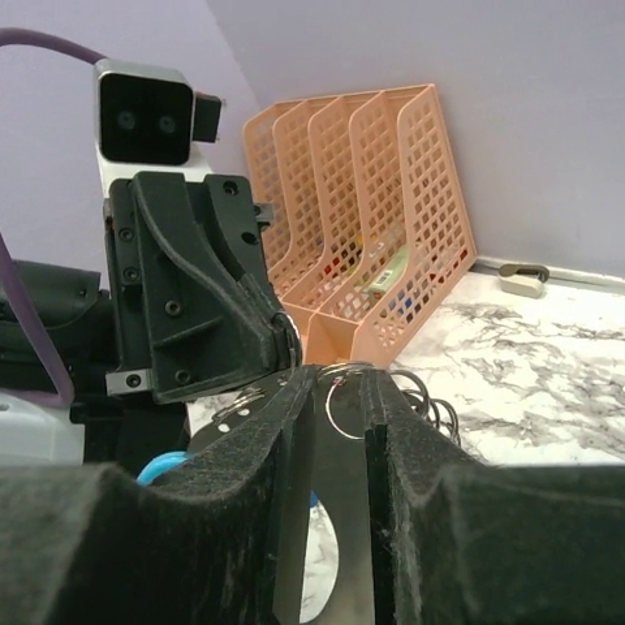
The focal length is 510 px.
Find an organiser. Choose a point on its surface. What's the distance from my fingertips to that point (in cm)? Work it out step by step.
Where the fingertips would meet: at (339, 378), depth ≈ 14.9 cm
Organiser: at (367, 241), depth ≈ 73.5 cm
Forward = object depth - fingertip depth = 73.5 - 14.9 = 58.6 cm
Right of the fingertips ≈ 1.4 cm
Down from the fingertips ≈ -12.3 cm
Total distance = sqrt(forward^2 + right^2 + down^2) = sqrt(58.6^2 + 1.4^2 + (-12.3)^2) = 59.9 cm
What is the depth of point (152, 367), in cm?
21.0
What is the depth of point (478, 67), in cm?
60.2
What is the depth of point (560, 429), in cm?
53.0
